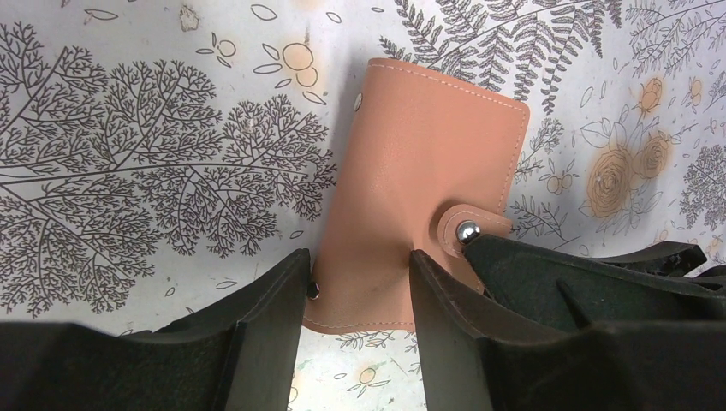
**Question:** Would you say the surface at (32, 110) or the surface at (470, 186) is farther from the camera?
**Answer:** the surface at (470, 186)

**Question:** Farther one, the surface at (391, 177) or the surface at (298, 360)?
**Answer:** the surface at (298, 360)

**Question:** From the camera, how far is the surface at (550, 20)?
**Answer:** 18 cm

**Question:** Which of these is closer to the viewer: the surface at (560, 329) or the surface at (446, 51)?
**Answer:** the surface at (560, 329)

